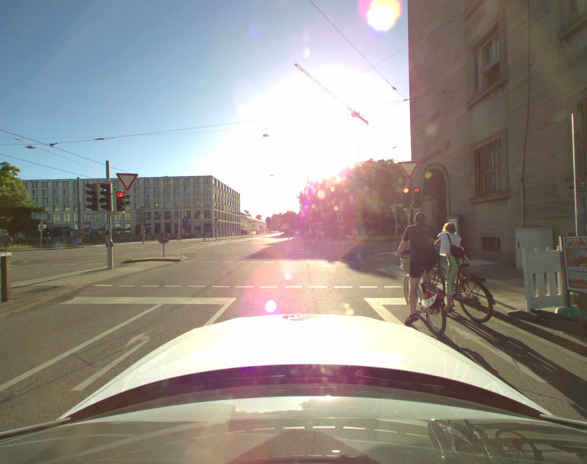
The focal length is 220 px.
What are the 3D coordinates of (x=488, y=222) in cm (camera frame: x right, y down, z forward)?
(769, -37, 857)

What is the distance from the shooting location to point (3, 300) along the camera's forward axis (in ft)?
16.5

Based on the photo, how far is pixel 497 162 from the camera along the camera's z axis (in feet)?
26.3

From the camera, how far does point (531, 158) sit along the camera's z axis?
6.87m

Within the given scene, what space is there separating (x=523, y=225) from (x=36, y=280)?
1620 cm

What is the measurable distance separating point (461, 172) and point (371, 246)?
419 inches

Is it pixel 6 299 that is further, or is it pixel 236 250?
pixel 236 250

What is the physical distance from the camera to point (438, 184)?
44.4 feet

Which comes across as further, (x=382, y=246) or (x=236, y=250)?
(x=382, y=246)

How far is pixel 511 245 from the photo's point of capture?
7654 mm

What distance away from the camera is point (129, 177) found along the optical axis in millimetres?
9288

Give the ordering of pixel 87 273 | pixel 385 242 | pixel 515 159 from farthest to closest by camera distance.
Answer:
pixel 385 242 → pixel 87 273 → pixel 515 159

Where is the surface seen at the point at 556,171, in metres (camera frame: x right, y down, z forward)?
(7.56, -1.72, 6.20)

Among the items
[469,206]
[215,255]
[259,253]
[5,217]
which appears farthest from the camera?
[5,217]

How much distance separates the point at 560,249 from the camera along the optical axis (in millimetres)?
3592

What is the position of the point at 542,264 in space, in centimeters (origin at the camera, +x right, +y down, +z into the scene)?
(417, 54, 362)

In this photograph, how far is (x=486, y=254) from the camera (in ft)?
28.4

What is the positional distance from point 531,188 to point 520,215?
885 millimetres

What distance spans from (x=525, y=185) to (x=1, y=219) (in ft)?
211

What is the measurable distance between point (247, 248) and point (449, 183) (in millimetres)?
15648

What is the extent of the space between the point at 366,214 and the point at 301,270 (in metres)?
43.3

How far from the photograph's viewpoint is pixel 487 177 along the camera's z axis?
850cm

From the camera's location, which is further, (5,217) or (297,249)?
(5,217)
